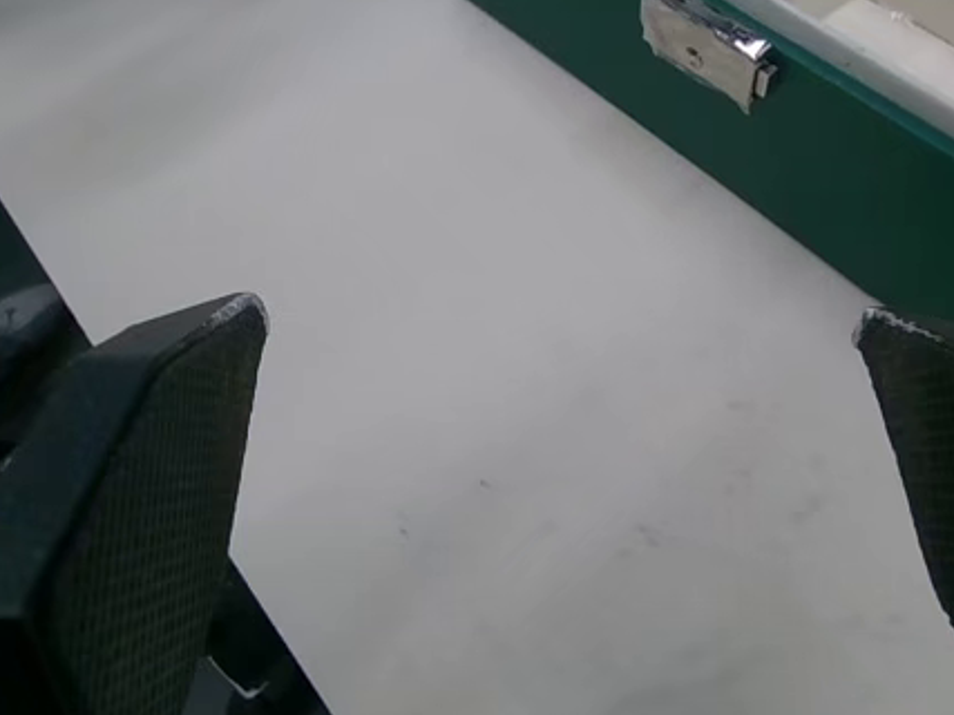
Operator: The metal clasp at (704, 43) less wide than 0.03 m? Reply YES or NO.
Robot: YES
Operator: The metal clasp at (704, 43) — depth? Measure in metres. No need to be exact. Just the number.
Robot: 0.20
